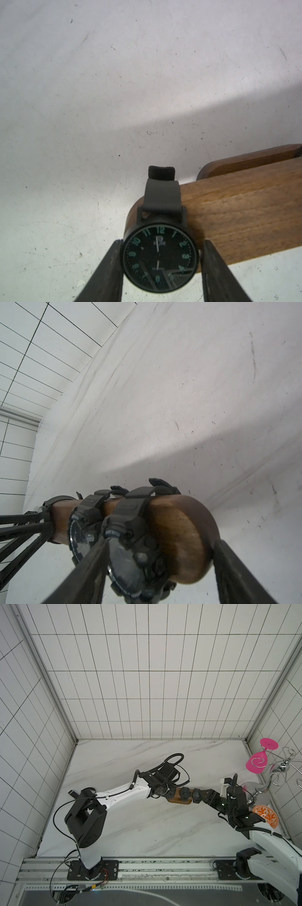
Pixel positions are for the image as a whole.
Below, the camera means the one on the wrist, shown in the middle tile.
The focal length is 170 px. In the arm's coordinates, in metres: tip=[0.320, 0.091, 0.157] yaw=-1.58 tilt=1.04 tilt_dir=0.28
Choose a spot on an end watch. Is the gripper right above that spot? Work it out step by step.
End watch: pixel (135, 552)
Where the gripper would land: (168, 549)
Error right in the image: about -0.017 m
Error up in the image: about -0.002 m
Image right, in the arm's axes = (cos(yaw), sin(yaw)) = (cos(-1.58), sin(-1.58)) = (-0.009, -1.000)
Image up, in the arm's axes = (-sin(yaw), cos(yaw)) = (1.000, -0.009)
Move = error right * image right + error up * image up = -0.017 * (-0.009, -1.000) + (-0.002) * (1.000, -0.009) = (-0.002, 0.017) m
Goal = tip + move = (0.320, 0.091) + (-0.002, 0.017) = (0.318, 0.108) m
Distance to move = sqrt((-0.002)^2 + 0.017^2) = 0.017 m
Lined up (within 0.02 m)? 0.017 < 0.02, so yes
